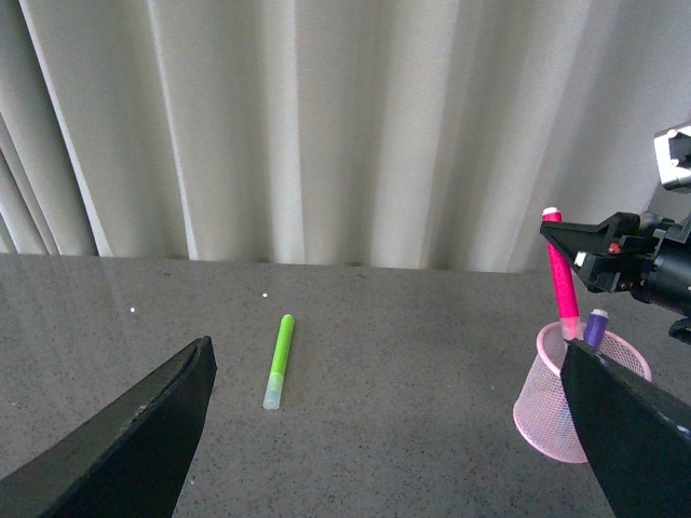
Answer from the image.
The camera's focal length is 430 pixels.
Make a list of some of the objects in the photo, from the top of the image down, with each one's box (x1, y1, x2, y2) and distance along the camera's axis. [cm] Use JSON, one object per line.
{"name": "white curtain", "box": [0, 0, 691, 271], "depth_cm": 55.6}
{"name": "purple marker", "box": [584, 309, 609, 350], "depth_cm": 38.5}
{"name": "green marker", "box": [263, 314, 295, 410], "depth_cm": 43.2}

